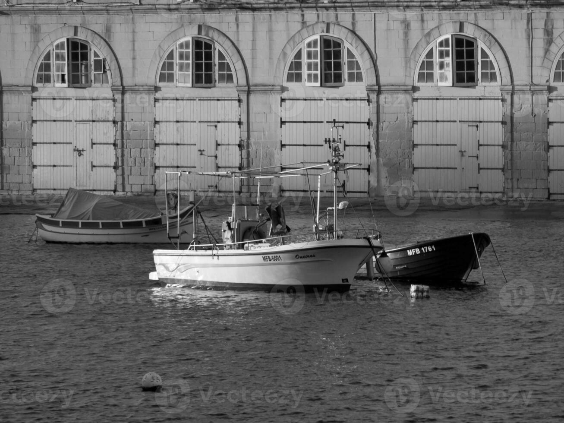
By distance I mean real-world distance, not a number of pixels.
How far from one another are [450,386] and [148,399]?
460cm

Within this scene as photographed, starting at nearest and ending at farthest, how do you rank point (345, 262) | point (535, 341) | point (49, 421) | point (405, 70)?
point (49, 421) < point (535, 341) < point (345, 262) < point (405, 70)

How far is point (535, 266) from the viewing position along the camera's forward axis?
24.6m

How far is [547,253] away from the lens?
26.5 metres

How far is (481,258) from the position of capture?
2603cm

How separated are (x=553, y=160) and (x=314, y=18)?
1049cm

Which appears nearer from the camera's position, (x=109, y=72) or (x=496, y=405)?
(x=496, y=405)

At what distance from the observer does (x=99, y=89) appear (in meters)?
38.4

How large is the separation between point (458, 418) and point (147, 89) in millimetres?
26570

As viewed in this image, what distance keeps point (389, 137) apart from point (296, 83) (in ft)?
13.5

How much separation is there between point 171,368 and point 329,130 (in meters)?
22.3

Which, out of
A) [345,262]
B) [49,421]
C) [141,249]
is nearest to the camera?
[49,421]

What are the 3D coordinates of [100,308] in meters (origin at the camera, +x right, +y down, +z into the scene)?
(-3.85, 2.05, 20.73)

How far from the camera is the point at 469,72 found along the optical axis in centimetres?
3678

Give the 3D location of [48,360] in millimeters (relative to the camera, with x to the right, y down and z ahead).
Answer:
(-3961, 2530, 16594)

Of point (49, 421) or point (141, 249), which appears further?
point (141, 249)

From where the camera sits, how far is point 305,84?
37500 mm

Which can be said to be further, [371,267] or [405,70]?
[405,70]

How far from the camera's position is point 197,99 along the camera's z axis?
3788 centimetres

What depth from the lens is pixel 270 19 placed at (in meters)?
37.4

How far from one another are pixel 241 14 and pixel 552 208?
13.7 m

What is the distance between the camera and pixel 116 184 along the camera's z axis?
3850 centimetres

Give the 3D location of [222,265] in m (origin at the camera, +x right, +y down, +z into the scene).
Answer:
(-1.35, 1.24, 22.36)
